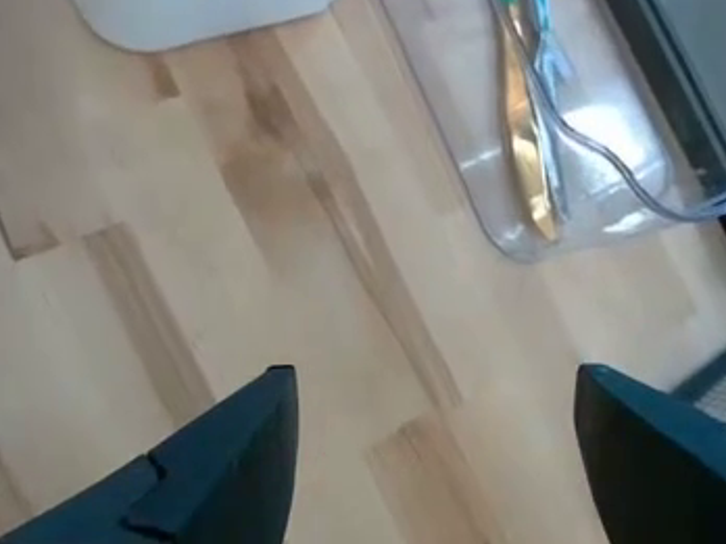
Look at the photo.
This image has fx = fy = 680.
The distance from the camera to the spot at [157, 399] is 26.3 cm.
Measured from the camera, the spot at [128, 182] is 28.0 cm away.
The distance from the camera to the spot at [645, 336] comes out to 36.2 cm.
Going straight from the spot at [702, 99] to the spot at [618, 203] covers 9.3 cm.
